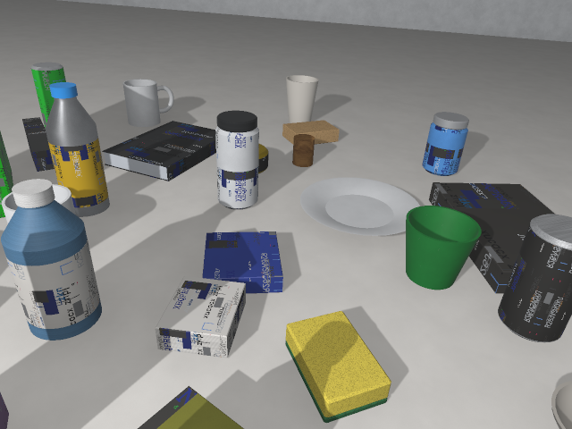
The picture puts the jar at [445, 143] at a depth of 30.6 in.
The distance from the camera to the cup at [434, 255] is 19.3 in.
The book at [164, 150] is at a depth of 31.0 in.
